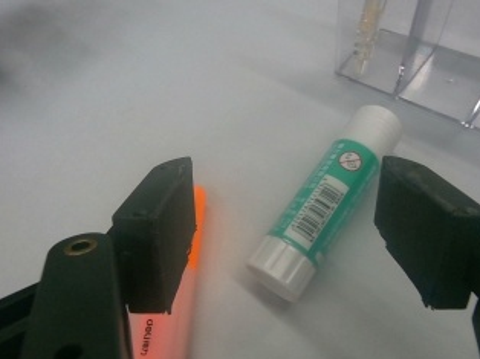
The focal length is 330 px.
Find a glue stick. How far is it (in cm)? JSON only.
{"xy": [286, 258], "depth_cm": 12.3}
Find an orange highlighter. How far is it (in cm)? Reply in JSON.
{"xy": [161, 330], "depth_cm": 12.4}
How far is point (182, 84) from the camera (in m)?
0.22
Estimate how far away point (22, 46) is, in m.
0.27
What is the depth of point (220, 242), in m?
0.16
